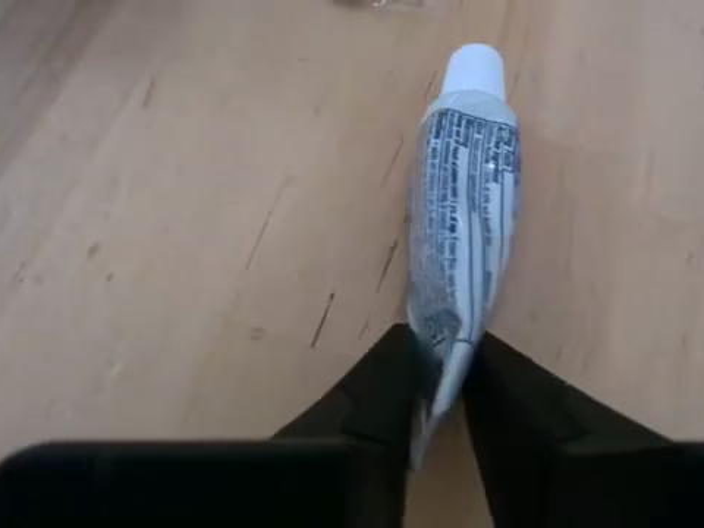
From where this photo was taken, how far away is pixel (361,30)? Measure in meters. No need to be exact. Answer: 0.13
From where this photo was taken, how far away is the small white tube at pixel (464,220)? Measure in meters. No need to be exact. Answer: 0.08
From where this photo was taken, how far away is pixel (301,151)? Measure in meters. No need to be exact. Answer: 0.12
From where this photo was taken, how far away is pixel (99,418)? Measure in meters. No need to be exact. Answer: 0.10
